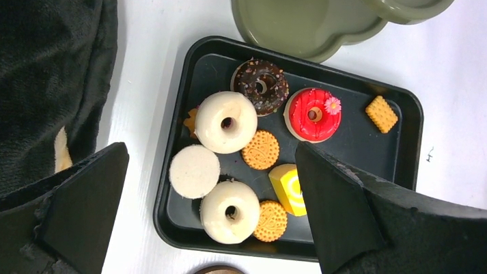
After going 9 in forward, am I still short of the chocolate donut located at (x=259, y=80)? Return a boolean.
False
does the gripper's pointing line pass within 2 in of the chocolate donut located at (x=259, y=80)
Return a boolean.
False
